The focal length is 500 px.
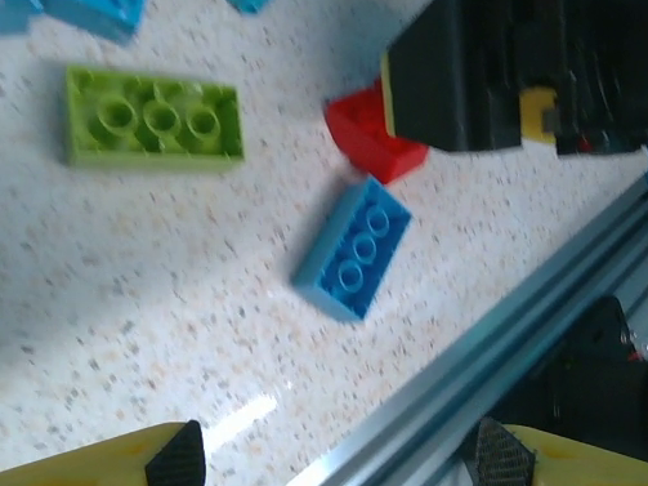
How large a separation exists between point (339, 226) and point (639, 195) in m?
0.38

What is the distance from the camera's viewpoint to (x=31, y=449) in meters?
0.17

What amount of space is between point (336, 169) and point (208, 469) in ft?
0.50

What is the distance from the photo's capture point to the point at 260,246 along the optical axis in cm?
23.0

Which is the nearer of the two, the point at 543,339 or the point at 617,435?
the point at 617,435

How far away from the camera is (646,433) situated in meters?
0.27

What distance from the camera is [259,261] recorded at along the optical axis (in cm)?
22.9

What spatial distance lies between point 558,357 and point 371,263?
0.602ft

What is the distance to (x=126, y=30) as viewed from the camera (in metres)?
0.20

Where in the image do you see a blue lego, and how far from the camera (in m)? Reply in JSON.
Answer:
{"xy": [352, 248], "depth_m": 0.232}

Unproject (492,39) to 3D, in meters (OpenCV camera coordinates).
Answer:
(0.061, -0.073, 0.181)

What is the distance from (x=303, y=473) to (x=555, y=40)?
20.2cm

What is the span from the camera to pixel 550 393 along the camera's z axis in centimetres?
31.7

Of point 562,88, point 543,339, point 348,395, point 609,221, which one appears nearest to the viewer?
point 562,88

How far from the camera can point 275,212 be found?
0.24m

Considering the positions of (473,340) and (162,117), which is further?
(473,340)

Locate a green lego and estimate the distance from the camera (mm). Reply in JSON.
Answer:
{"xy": [156, 116], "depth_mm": 194}

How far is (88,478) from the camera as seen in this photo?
6.7 centimetres

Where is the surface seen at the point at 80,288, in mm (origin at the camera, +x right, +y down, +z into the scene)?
(-90, 17, 187)
